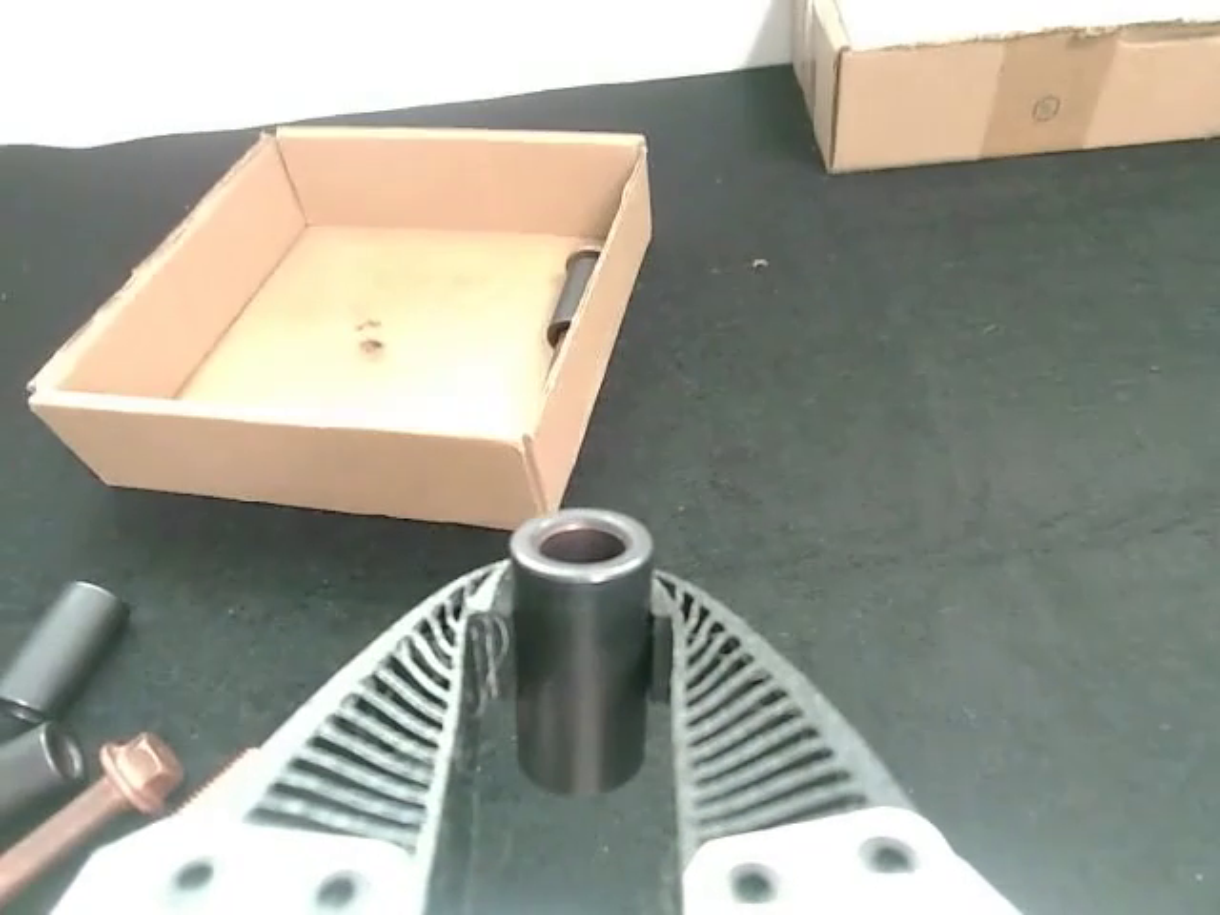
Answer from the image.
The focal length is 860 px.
**Could you tell me the width of the sleeve @ (576, 692) (m)?**
0.019

**What would the sleeve @ (576, 692) measure tip to tip (m)?**
0.041

**i need the depth for the sleeve @ (576, 692)
(Unit: m)**
0.118

